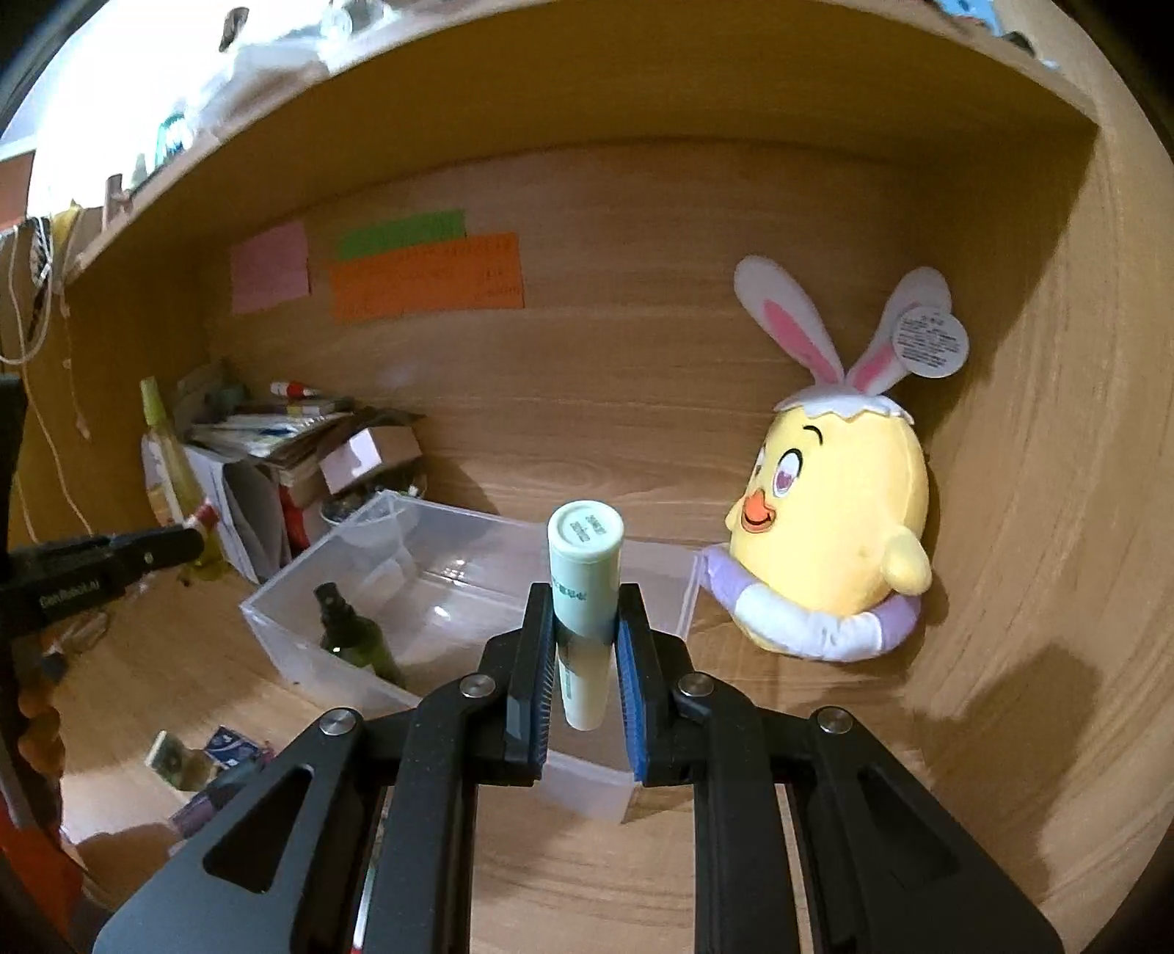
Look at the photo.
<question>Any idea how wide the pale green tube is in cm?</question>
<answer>I'd say 1.4 cm.</answer>
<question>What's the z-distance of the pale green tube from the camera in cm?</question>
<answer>Roughly 9.4 cm.</answer>
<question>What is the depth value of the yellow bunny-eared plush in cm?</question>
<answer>About 21.4 cm.</answer>
